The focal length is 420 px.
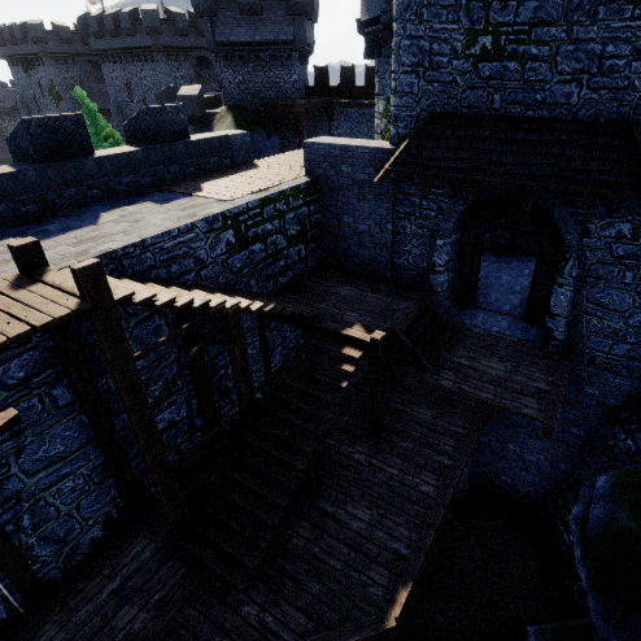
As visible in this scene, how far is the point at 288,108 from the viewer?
89.0ft

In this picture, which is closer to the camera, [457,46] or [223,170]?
[457,46]

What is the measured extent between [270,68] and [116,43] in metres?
24.9

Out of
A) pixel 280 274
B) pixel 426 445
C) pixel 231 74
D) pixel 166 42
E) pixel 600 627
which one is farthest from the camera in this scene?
pixel 166 42

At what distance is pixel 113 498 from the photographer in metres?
9.56

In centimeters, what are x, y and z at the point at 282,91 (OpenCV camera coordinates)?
(-241, -1490, 2663)

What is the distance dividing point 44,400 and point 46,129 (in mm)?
6307

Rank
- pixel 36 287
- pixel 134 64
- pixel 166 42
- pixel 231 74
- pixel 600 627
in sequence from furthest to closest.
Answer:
pixel 134 64 > pixel 166 42 > pixel 231 74 > pixel 600 627 > pixel 36 287

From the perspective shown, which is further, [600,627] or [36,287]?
[600,627]

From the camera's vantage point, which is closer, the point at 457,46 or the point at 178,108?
the point at 457,46

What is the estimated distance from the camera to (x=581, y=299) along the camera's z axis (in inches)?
382

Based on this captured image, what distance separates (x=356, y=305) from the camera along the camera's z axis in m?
11.4

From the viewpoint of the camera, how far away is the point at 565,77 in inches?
312

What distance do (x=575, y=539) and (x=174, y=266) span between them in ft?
33.4

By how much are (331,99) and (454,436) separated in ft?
76.0

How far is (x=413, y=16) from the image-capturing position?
902 cm

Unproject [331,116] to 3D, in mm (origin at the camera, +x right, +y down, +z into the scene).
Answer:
(809, -13755, 27343)

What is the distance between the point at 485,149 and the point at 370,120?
19124mm

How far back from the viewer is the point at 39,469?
803 cm

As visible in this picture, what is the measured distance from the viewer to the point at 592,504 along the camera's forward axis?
8520 millimetres

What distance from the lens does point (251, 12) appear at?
23882 mm

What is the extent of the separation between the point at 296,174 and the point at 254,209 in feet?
9.35

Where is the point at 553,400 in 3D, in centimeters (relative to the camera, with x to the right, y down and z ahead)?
(521, 177, 895)
